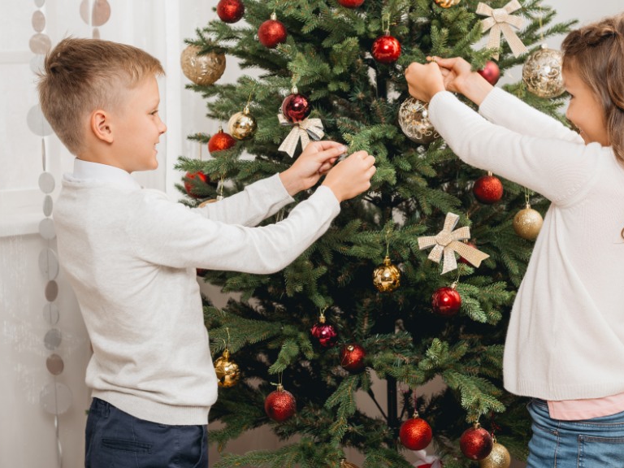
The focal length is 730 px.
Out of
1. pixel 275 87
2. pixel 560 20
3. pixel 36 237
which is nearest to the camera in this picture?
pixel 275 87

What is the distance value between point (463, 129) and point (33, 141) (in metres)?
1.19

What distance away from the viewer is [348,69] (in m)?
1.59

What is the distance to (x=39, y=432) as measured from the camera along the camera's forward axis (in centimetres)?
204

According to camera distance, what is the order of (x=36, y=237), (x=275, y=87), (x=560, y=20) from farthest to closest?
(x=560, y=20) > (x=36, y=237) > (x=275, y=87)

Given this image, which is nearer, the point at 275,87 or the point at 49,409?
the point at 275,87

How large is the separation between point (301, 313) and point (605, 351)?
706 millimetres

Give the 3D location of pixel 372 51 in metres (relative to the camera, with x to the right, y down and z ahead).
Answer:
(0.13, -0.38, 1.50)

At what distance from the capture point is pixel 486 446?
57.1 inches

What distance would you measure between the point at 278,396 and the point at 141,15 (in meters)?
1.34

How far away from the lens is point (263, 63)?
1725 mm

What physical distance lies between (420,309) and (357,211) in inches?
11.0

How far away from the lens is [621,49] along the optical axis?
1269 millimetres

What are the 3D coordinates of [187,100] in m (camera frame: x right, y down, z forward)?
(-0.43, -0.47, 2.55)

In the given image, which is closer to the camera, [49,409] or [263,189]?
[263,189]

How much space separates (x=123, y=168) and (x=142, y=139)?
69 millimetres

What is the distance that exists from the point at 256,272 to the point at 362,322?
0.40 m

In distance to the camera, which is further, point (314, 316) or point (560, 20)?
point (560, 20)

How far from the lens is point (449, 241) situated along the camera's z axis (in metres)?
1.47

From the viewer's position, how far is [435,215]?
5.67 feet

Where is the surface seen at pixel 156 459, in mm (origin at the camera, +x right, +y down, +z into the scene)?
(-289, 419, 1363)

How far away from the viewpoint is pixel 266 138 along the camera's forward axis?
5.10 feet

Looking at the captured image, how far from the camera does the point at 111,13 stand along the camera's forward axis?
2165 mm
